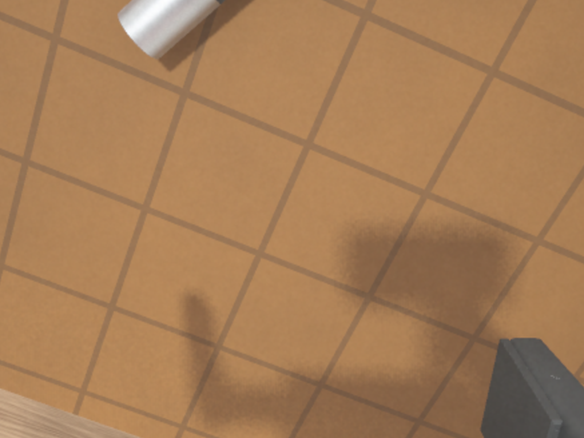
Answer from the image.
depth from camera for the battery at (177, 6)
I need it in cm. Just the number.
Answer: 19.1
Is it the case that the spot at pixel (471, 130) is closer to the camera than the spot at pixel (449, 381)?
Answer: Yes.
From the camera's viewpoint, is the spot at pixel (254, 142) closer in than the spot at pixel (199, 417)?
Answer: Yes.
Depth comparison between the spot at pixel (142, 327) and the spot at pixel (348, 110): which is farther?
Answer: spot at pixel (142, 327)
Tell me the distance between the camera and the spot at pixel (51, 378). I need it in cm. Just the number.
Answer: 27.5
